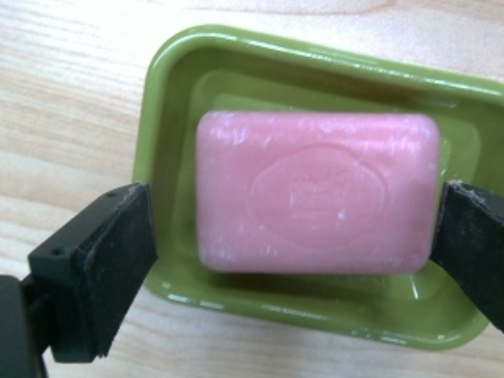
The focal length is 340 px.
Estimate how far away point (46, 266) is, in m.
0.06
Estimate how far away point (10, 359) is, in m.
0.05
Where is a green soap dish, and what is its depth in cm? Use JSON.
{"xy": [227, 68], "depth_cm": 11.7}
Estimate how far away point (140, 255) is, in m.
0.09
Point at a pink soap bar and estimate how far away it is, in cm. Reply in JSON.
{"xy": [318, 180], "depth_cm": 9.7}
